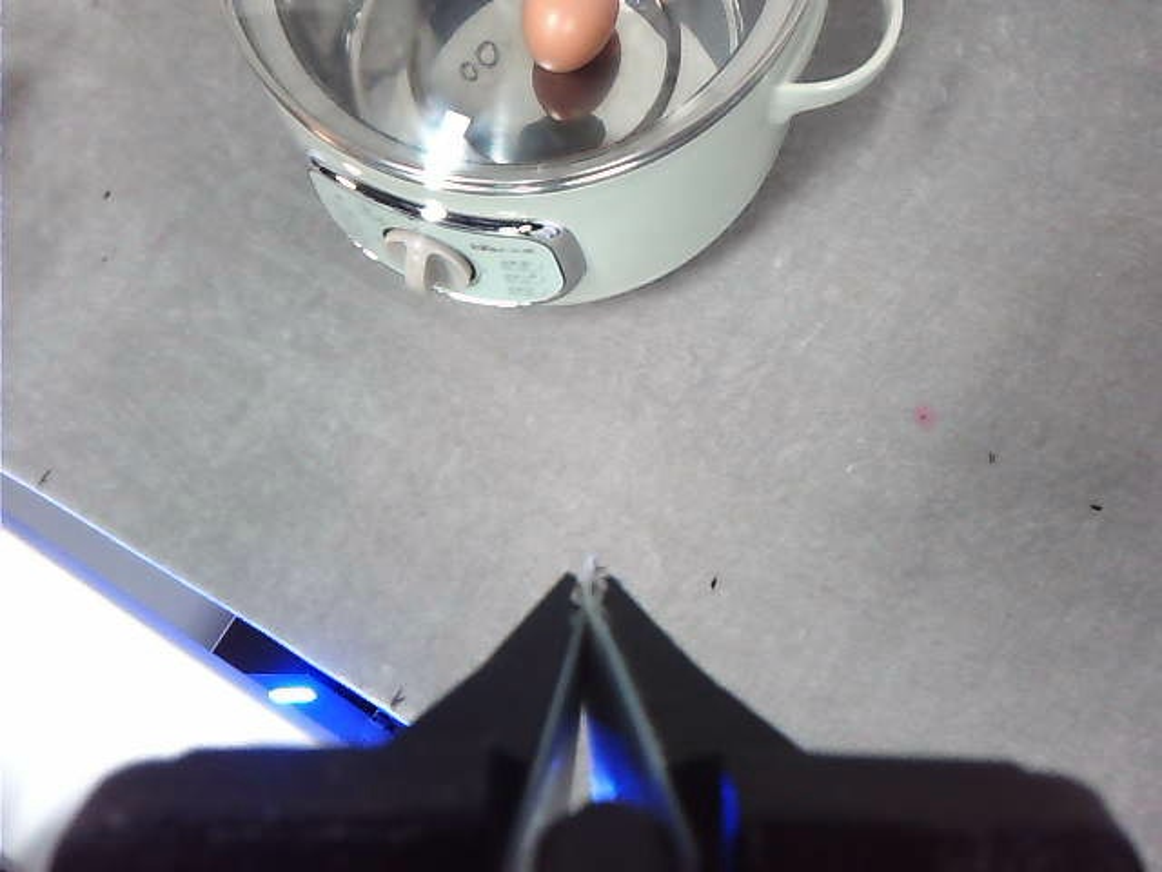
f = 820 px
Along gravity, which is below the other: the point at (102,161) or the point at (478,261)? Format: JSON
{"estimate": "point at (102,161)"}
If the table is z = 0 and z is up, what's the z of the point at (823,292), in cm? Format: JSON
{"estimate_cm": 0.0}
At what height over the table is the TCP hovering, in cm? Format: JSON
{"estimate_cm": 27.1}
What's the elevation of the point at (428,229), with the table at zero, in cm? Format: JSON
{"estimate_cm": 10.8}
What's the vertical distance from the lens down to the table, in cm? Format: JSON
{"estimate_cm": 40.7}
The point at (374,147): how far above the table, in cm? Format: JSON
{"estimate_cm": 13.0}
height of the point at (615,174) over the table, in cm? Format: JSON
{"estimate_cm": 13.1}
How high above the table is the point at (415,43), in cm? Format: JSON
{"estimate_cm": 3.6}
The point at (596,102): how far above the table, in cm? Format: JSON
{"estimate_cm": 2.9}
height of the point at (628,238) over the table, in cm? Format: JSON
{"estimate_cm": 8.4}
